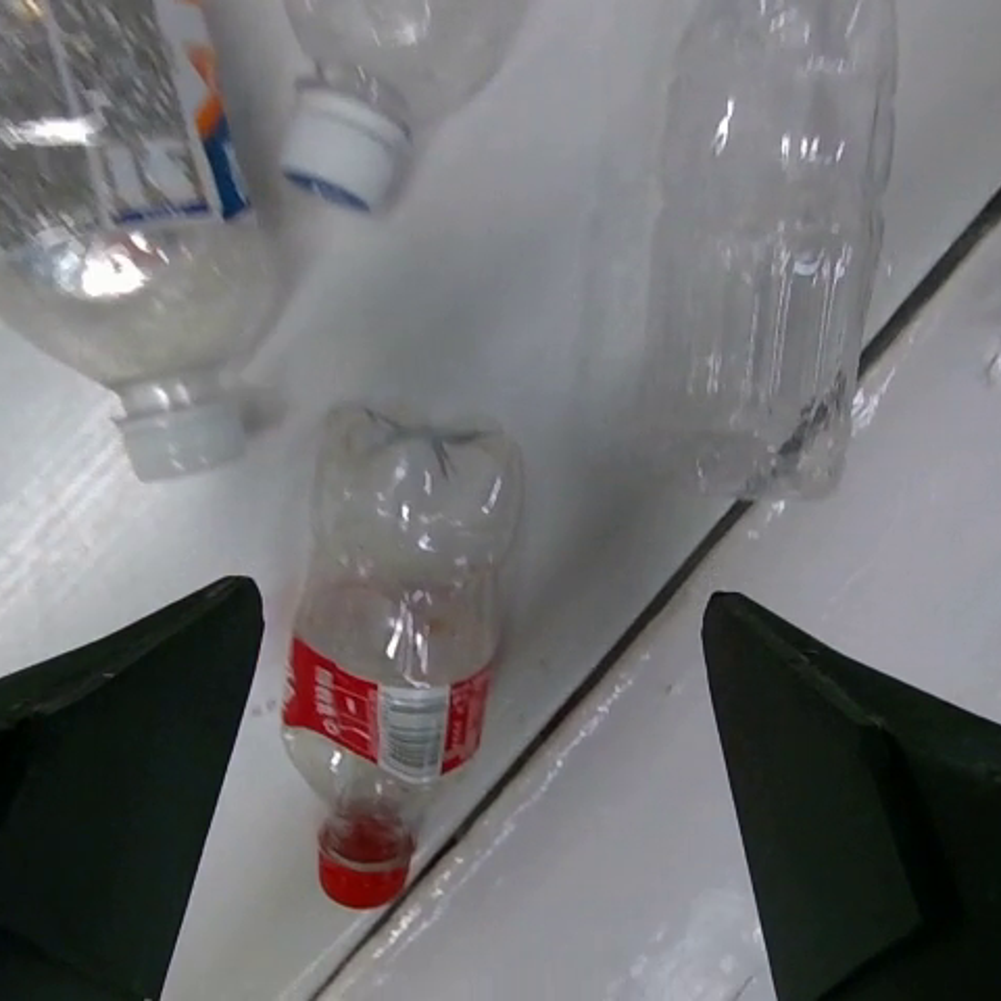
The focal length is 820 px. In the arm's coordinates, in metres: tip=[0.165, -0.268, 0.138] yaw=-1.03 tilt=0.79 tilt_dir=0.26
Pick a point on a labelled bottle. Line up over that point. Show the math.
Labelled bottle: pixel (416, 501)
Spot straight below the gripper: (415, 536)
Error right in the image ≈ 0.000 m
Error up in the image ≈ 0.009 m
Image right, in the arm's axes = (cos(yaw), sin(yaw)) = (cos(-1.03), sin(-1.03)) = (0.515, -0.857)
Image up, in the arm's axes = (-sin(yaw), cos(yaw)) = (0.857, 0.515)
Move = error right * image right + error up * image up = 0.000 * (0.515, -0.857) + 0.009 * (0.857, 0.515) = (0.008, 0.005) m
Goal = tip + move = (0.165, -0.268) + (0.008, 0.005) = (0.173, -0.263) m
Distance to move = sqrt(0.008^2 + 0.005^2) = 0.009 m
Lined up before the move (within 0.02 m)? 0.009 < 0.02, so yes
